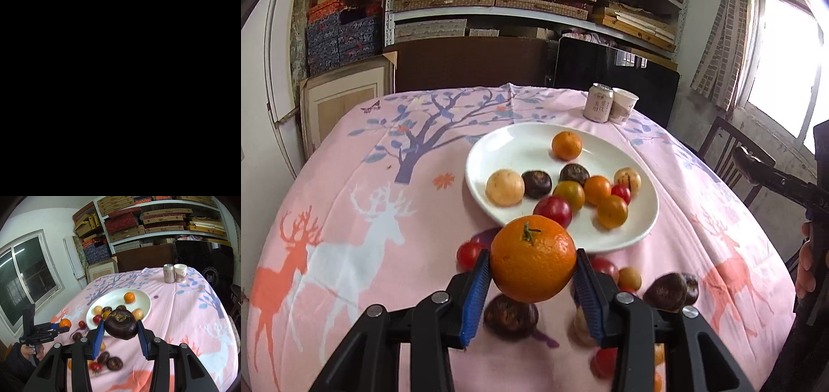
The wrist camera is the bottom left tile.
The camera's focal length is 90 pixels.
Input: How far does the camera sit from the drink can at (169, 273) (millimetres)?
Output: The drink can at (169, 273) sits 413 millimetres from the camera.
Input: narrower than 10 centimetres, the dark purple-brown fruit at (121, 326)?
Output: yes
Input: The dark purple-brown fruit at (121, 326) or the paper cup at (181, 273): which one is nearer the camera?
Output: Looking at the dark purple-brown fruit at (121, 326) and the paper cup at (181, 273), what sits nearer the lens is the dark purple-brown fruit.
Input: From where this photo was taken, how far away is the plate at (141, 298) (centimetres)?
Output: The camera sees the plate at (141, 298) at a depth of 37.2 centimetres.
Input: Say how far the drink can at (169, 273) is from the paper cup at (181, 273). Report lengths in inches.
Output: The distance of the drink can at (169, 273) from the paper cup at (181, 273) is about 2.5 inches.
